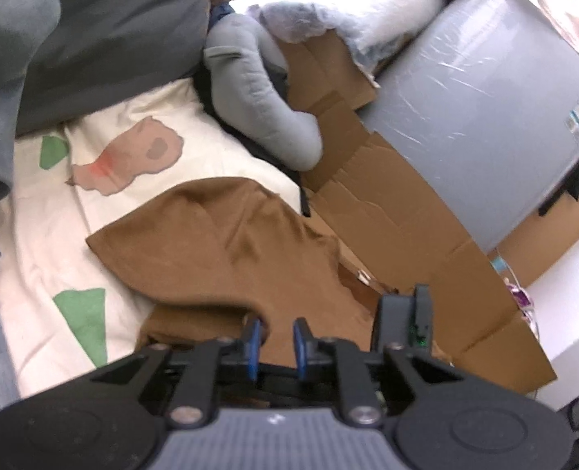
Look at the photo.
<question>Taking depth into account, what's the distance between the cream printed bedsheet seen at (46, 228) and the spot at pixel (484, 255) in m? Round it. Tell me briefly.</question>
<answer>Close to 0.65 meters.</answer>
<question>At which pixel can you see the brown T-shirt, and how far away, in m?</question>
<answer>(222, 248), 0.27 meters</answer>
<question>Measure how far the spot at pixel (323, 286) and the spot at pixel (290, 118) are from each other. [m] Round it. Tell me briefly.</question>
<answer>Around 0.25 meters, point to point.</answer>
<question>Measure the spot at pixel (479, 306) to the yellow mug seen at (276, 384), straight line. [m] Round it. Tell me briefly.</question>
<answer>I don't see any yellow mug in this image.</answer>
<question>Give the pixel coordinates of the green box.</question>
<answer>I can't find the green box in this picture.</answer>
<question>What depth would a depth sensor at the camera report for the spot at pixel (244, 243) in m? Round it. Tell me briefly.</question>
<answer>Maybe 0.31 meters.</answer>
